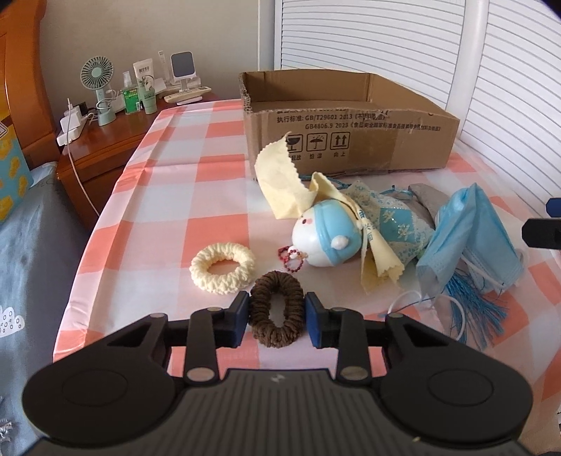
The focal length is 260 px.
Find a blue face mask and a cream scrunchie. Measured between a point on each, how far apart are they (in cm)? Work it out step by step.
Blue face mask: at (482, 235), depth ≈ 16.1 cm
Cream scrunchie: at (238, 279), depth ≈ 17.3 cm
Offset in the image plane ≈ 19.2 cm
Depth offset = 17.3 − 16.1 = 1.2 cm
Total distance = √(offset in the image plane² + depth offset²) = √(19.2² + 1.2²) = 19.2 cm
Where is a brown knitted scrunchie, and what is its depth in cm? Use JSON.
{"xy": [269, 334], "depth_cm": 14.0}
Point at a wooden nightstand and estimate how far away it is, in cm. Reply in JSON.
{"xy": [102, 151], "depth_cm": 46.6}
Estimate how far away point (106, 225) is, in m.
0.23
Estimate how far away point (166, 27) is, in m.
0.63
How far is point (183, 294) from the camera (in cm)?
17.6
